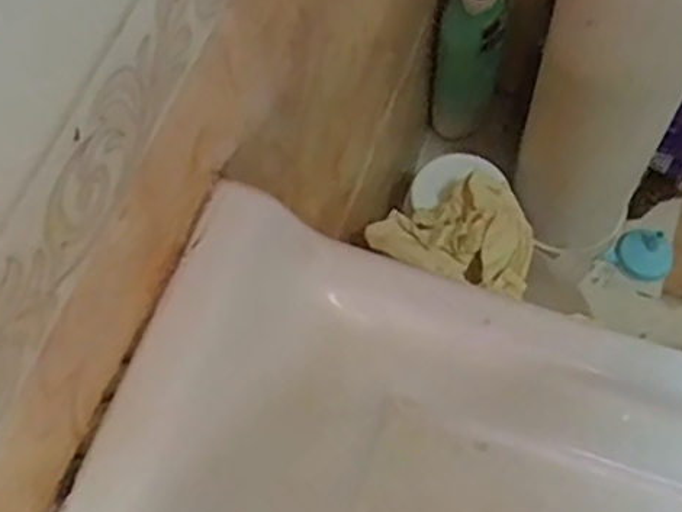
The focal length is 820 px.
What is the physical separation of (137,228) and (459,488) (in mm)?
184

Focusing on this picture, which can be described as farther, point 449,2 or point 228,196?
point 449,2

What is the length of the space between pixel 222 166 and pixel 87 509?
0.158 meters

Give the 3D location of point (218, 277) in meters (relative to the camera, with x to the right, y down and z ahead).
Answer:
(-0.053, 0.010, 0.364)

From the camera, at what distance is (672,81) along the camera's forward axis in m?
0.614

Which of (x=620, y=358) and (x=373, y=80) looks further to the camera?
(x=373, y=80)

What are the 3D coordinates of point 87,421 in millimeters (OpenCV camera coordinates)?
(-98, 64, 325)

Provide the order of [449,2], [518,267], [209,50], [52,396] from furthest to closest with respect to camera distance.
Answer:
1. [449,2]
2. [518,267]
3. [209,50]
4. [52,396]

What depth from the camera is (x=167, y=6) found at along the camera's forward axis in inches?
11.56

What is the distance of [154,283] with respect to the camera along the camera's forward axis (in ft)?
1.145

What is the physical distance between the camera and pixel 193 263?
1.180 ft

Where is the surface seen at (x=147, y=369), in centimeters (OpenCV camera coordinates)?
(-8.0, 4.7, 34.8)

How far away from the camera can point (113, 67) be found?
0.273 meters

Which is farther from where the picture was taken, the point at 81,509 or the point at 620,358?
the point at 620,358

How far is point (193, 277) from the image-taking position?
1.181ft

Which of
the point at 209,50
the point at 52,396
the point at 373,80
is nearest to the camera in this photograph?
the point at 52,396

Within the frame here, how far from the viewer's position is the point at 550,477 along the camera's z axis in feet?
1.207

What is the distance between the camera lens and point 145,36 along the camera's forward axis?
0.286 meters

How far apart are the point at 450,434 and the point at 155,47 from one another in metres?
0.209

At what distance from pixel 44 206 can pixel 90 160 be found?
0.025m

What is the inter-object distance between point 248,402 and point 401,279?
0.088m

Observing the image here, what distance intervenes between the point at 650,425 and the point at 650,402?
0.037ft

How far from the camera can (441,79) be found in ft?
2.795
